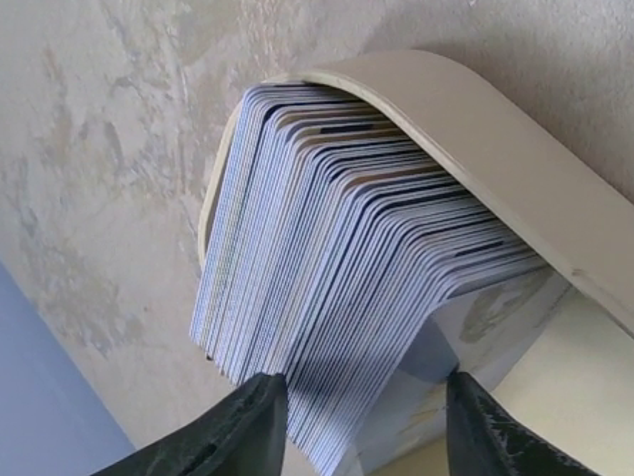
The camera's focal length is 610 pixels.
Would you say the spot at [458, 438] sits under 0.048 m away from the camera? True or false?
False
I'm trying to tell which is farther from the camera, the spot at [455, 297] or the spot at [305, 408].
spot at [305, 408]
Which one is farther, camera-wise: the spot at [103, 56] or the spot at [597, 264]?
spot at [103, 56]
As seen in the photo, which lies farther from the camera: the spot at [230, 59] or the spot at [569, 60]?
spot at [230, 59]
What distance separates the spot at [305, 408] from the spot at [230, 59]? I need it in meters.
0.118
